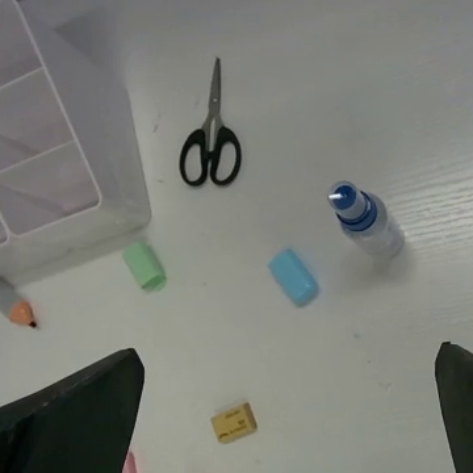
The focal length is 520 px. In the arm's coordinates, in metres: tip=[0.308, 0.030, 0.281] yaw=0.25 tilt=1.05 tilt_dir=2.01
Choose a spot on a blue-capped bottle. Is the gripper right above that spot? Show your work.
Blue-capped bottle: pixel (365, 221)
Where the gripper would land: (410, 363)
Error right in the image ≈ -0.010 m
Error up in the image ≈ 0.084 m
Image right, in the arm's axes = (cos(yaw), sin(yaw)) = (cos(0.25), sin(0.25)) = (0.969, 0.247)
Image up, in the arm's axes = (-sin(yaw), cos(yaw)) = (-0.247, 0.969)
Move = error right × image right + error up × image up = -0.010 × (0.969, 0.247) + 0.084 × (-0.247, 0.969) = (-0.030, 0.079) m
Target = tip + move = (0.308, 0.030) + (-0.030, 0.079) = (0.278, 0.109) m
Length of the move = √((-0.030)² + 0.079²) = 0.085 m
Lined up (within 0.02 m)? 0.085 ≥ 0.02, so no
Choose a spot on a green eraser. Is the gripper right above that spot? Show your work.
Green eraser: pixel (141, 259)
Where the gripper would land: (410, 363)
Error right in the image ≈ -0.226 m
Error up in the image ≈ 0.094 m
Image right, in the arm's axes = (cos(yaw), sin(yaw)) = (cos(0.25), sin(0.25)) = (0.969, 0.247)
Image up, in the arm's axes = (-sin(yaw), cos(yaw)) = (-0.247, 0.969)
Move = error right × image right + error up × image up = -0.226 × (0.969, 0.247) + 0.094 × (-0.247, 0.969) = (-0.242, 0.035) m
Target = tip + move = (0.308, 0.030) + (-0.242, 0.035) = (0.066, 0.065) m
Length of the move = √((-0.242)² + 0.035²) = 0.245 m
Lined up (within 0.02 m)? 0.245 ≥ 0.02, so no
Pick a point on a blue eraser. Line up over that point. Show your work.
Blue eraser: pixel (291, 272)
Where the gripper would land: (410, 363)
Error right in the image ≈ -0.087 m
Error up in the image ≈ 0.072 m
Image right, in the arm's axes = (cos(yaw), sin(yaw)) = (cos(0.25), sin(0.25)) = (0.969, 0.247)
Image up, in the arm's axes = (-sin(yaw), cos(yaw)) = (-0.247, 0.969)
Move = error right × image right + error up × image up = -0.087 × (0.969, 0.247) + 0.072 × (-0.247, 0.969) = (-0.102, 0.048) m
Target = tip + move = (0.308, 0.030) + (-0.102, 0.048) = (0.206, 0.078) m
Length of the move = √((-0.102)² + 0.048²) = 0.113 m
Lined up before the move (within 0.02 m)? 0.113 ≥ 0.02, so no
